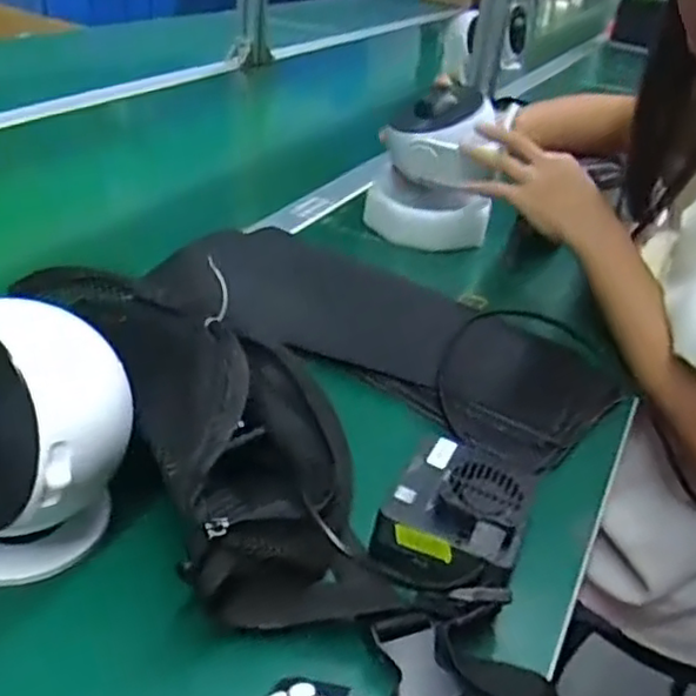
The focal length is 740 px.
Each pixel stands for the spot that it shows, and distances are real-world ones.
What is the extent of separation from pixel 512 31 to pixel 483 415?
4.100 ft

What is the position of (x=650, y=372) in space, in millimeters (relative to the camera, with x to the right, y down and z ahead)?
(223, 18, 544)

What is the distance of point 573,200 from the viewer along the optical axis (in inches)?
23.87

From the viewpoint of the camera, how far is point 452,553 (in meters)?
0.37

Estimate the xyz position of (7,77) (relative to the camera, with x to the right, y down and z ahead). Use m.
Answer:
(-0.579, -0.461, 1.258)

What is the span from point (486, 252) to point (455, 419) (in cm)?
29.1

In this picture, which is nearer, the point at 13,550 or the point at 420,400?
the point at 13,550

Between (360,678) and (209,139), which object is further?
(209,139)

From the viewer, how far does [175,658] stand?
13.84 inches

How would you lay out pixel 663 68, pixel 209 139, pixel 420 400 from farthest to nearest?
pixel 209 139
pixel 663 68
pixel 420 400

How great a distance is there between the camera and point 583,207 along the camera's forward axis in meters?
0.60

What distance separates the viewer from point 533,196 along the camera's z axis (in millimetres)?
618

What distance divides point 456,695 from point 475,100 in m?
0.56

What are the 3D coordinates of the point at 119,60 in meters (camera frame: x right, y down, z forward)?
(-0.411, -0.517, 1.330)

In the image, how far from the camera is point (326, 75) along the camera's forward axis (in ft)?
7.72

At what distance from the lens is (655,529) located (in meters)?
0.62

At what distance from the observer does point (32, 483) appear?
31.2 cm

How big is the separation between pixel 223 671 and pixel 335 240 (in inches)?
18.87

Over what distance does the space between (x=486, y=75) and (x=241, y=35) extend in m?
0.45

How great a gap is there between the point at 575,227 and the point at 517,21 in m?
1.09

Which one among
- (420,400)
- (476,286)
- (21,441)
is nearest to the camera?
(21,441)

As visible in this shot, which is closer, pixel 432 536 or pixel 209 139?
pixel 432 536

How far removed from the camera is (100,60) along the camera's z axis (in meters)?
1.31
